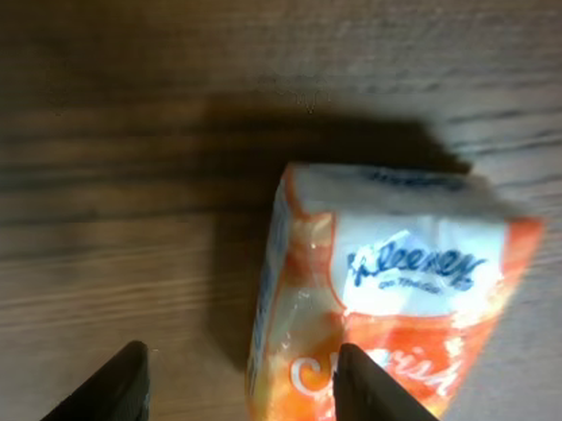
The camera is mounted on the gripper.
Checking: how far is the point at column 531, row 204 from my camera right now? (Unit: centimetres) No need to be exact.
Looks like 13cm.
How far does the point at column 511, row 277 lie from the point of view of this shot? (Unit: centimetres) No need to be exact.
Approximately 10cm.
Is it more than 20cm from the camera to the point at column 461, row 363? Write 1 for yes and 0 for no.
0
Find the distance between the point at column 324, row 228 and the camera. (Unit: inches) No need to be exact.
4in, roughly.
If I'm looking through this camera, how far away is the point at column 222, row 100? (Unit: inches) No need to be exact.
I'd estimate 4in.
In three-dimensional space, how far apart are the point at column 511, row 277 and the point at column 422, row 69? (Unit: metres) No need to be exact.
Around 0.05m, point to point.
